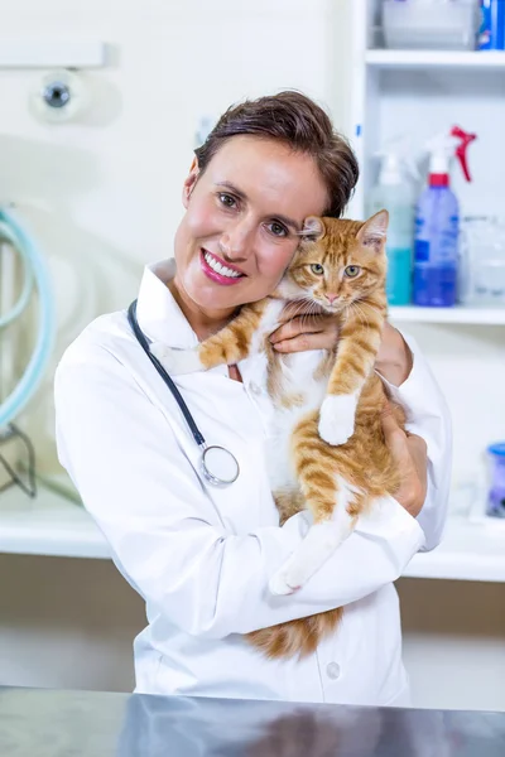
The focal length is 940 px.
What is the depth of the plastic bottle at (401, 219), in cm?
199.6
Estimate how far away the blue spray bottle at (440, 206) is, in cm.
196.6
